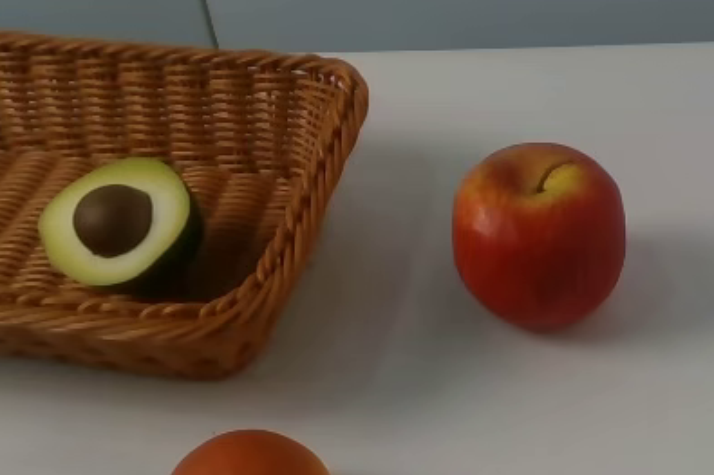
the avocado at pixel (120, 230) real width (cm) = 7.0
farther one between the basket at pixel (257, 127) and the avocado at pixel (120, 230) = basket
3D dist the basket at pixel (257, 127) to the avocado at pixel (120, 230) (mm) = 111
